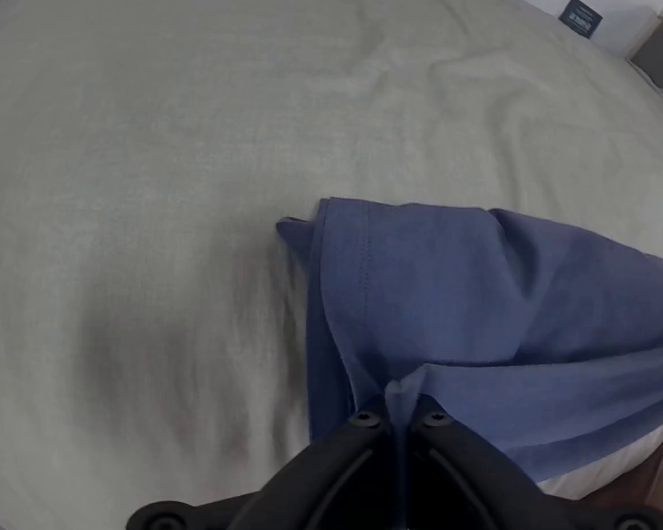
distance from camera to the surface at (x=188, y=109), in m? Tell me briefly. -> In this image, the depth of the surface at (x=188, y=109) is roughly 0.183 m.
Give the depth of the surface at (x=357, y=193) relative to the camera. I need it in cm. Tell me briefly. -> The distance from the camera to the surface at (x=357, y=193) is 17.9 cm.
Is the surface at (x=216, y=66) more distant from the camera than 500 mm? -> No.
